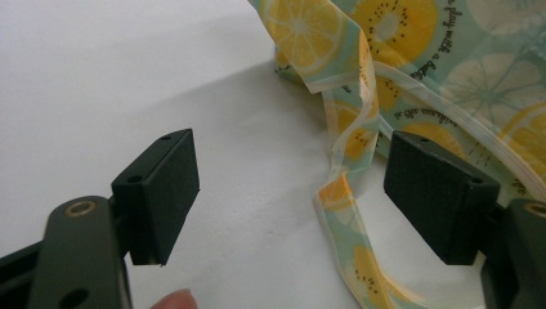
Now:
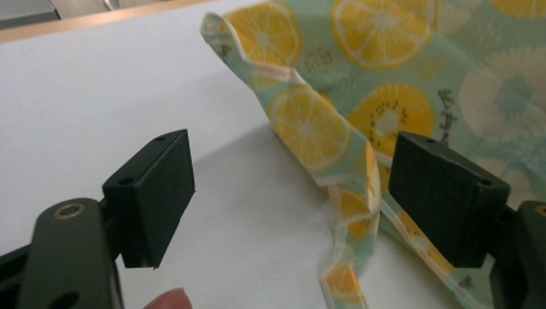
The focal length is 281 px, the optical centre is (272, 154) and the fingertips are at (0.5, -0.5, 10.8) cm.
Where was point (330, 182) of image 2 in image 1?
[324, 86]
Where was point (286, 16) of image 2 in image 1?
out of view
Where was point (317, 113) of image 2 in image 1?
[310, 5]
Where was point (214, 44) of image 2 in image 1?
out of view
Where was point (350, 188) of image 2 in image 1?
[347, 103]
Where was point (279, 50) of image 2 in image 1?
out of view
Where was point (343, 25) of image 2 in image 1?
out of view
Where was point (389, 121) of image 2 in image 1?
[388, 25]
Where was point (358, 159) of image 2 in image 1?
[352, 56]
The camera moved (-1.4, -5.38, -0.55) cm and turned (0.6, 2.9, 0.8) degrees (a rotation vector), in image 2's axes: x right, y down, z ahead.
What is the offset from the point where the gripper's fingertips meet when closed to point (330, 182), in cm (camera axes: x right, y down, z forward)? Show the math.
Match in image 1: (324, 86)
Lens distortion: small
With the camera's turn undone = (324, 86) rotated by (-0.6, -2.9, -0.8) degrees = (308, 89)
Disparity in y = 89 - 182 = -93 px
Pixels from centre = 89 - 154 = -65 px
Depth = (focal length × move down - pixels from centre × move ahead) / disparity = (281 × (-5.38) - (-65) × (-0.55)) / (-93) = (-1511.78 - 35.75) / (-93) = -1547.53 / (-93) = 16.6 cm
Right of the camera = (x - centre x) × depth / focal length = (330 - 272) × 16.6 / 281 = 3.4 cm
Down from the camera = (y - centre y) × depth / focal length = (182 - 154) × 16.6 / 281 = 1.7 cm
Offset = (right, down, depth) - fingertips = (3.4, 1.7, 16.6) - (0.5, -0.5, 10.8) = (2.9, 2.2, 5.8) cm
Between the fingers? no
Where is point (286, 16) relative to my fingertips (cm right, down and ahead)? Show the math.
Match in image 1: out of view, so can't triangulate
Depth ≈ 16.2 cm
Right of the camera = (x - centre x) × depth / focal length = (286 - 272) × 16.2 / 281 = 0.8 cm
Down from the camera = (y - centre y) × depth / focal length = (16 - 154) × 16.2 / 281 = -8.0 cm
Offset = (right, down, depth) - fingertips = (0.8, -8.0, 16.2) - (0.5, -0.5, 10.8) = (0.3, -7.5, 5.4) cm
Between the fingers? no
